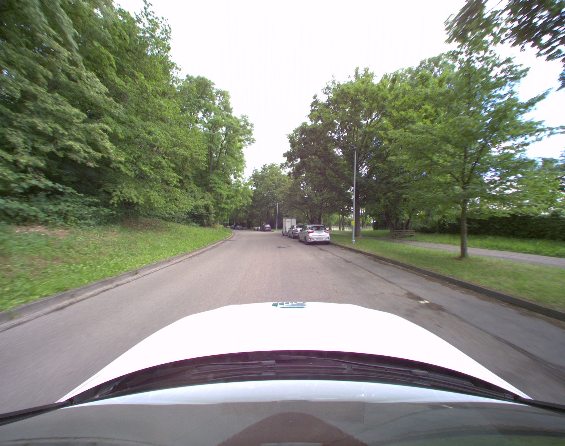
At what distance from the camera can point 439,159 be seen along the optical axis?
8.62 metres

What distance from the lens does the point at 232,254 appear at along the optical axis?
35.2 feet

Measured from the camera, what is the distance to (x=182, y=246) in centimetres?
1060

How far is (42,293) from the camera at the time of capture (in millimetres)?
4145

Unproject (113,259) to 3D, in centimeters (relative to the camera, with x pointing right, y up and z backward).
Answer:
(-564, -121, -691)

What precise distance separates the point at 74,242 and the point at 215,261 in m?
4.46

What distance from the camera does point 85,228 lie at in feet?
28.1

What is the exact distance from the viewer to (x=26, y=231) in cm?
661

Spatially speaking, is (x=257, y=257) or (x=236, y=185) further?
(x=236, y=185)

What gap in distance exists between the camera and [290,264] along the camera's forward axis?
800cm

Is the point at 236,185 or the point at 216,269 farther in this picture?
the point at 236,185

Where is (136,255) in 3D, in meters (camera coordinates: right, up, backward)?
(-5.69, -1.24, -8.00)

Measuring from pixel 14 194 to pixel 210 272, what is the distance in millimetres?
7975

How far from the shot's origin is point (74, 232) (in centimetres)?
788

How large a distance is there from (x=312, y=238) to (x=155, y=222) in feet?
37.9

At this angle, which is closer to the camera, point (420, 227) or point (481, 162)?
point (481, 162)

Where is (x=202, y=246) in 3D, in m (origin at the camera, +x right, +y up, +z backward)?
(-5.18, -1.48, -13.00)

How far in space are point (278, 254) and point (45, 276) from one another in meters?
7.81

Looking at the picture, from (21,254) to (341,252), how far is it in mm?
10963

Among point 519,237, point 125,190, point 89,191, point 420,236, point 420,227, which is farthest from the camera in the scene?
point 420,227

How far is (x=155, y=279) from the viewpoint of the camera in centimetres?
618

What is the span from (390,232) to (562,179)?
59.5ft

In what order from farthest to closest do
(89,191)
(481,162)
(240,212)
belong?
(240,212) > (89,191) > (481,162)
